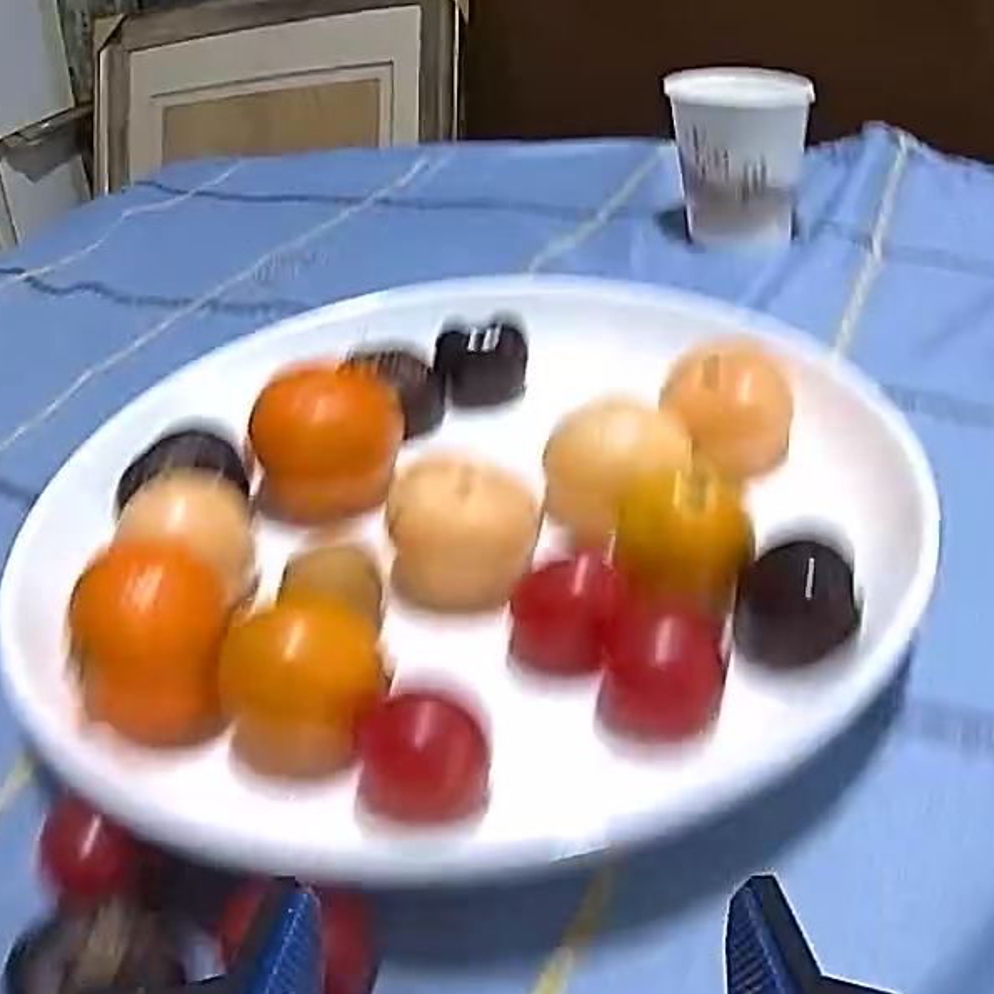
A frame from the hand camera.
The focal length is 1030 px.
1. What's the as-the-crow-flies distance from the red cherry tomato at pixel (666,654) to the small red tomato at pixel (424,753) in cm?
Roughly 5.7cm in a straight line.
2. From where this photo was taken, how far away is the small red tomato at pixel (424,753) in cm?
20.7cm, roughly.
3. For my lab report, what is the width of the red cherry tomato at pixel (666,654) in cm?
Close to 2.7cm.
